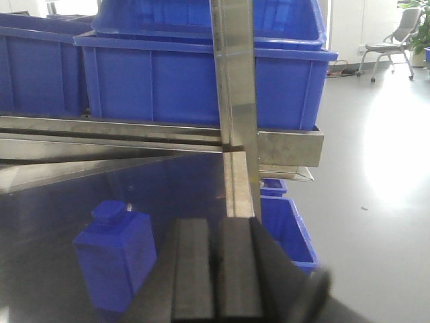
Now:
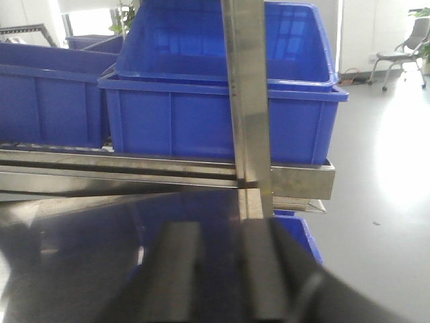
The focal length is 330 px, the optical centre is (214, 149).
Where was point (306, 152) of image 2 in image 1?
[294, 117]
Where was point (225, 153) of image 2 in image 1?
[210, 119]
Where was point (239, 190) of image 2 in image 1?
[224, 154]
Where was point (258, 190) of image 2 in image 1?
[244, 153]
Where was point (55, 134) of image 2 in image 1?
[29, 100]
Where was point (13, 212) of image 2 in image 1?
out of view
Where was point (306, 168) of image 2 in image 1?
[294, 133]
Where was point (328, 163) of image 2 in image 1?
[317, 129]
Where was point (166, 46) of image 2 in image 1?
[149, 15]
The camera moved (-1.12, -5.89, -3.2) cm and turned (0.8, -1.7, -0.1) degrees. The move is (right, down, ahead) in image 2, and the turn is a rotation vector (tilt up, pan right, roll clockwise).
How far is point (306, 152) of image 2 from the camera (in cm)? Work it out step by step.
In image 1: (294, 117)
Lens distortion: small
Without the rotation = (294, 117) rotated by (-0.8, 1.7, 0.1) degrees = (304, 122)
Shift in y = 122 - 152 = -30 px
Pixels from centre = 122 - 149 = -27 px
Depth = (focal length * move down - pixels from centre * move ahead) / shift = (330 * (-5.89) - (-27) * (-3.2)) / (-30) = (-1943.7 - 86.4) / (-30) = -2030.1 / (-30) = 67.7 cm
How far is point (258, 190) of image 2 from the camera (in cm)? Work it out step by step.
In image 1: (244, 153)
Lens distortion: small
Without the rotation = (244, 153) rotated by (-0.8, 1.7, 0.1) degrees = (254, 158)
Shift in y = 158 - 190 = -32 px
Pixels from centre = 158 - 149 = 9 px
Depth = (focal length * move down - pixels from centre * move ahead) / shift = (330 * (-5.89) - 9 * (-3.2)) / (-32) = (-1943.7 - (-28.8)) / (-32) = -1914.9 / (-32) = 59.8 cm
